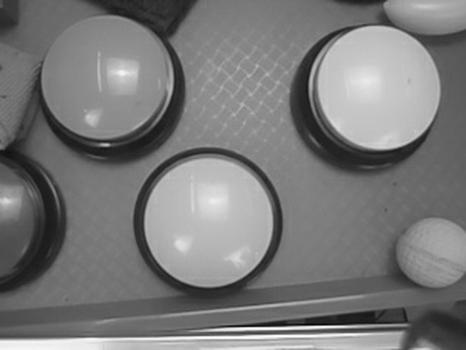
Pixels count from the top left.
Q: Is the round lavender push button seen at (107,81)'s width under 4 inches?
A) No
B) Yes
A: B) Yes
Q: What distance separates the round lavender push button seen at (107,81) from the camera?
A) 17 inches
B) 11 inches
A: B) 11 inches
